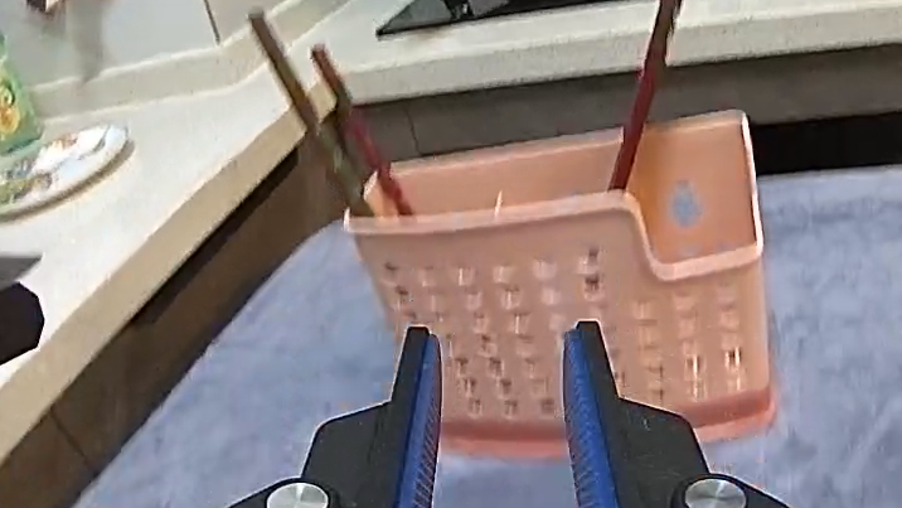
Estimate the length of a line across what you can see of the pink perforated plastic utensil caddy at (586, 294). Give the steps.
Real span ≈ 17.3 cm
Edges: (396, 324), (761, 268)
Span in the image = √((761 − 396)² + (324 − 268)²) = 369 px
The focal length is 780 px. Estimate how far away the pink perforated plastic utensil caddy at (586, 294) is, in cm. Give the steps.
Depth = focal length × real span / span in the image = 780 × 17.3 / 369 = 36.6 cm
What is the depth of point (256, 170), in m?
0.74
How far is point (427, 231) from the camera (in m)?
0.34
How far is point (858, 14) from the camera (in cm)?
70.6
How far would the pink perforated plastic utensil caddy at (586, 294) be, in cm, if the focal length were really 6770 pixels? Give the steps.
Depth = focal length × real span / span in the image = 6770 × 17.3 / 369 = 317.4 cm
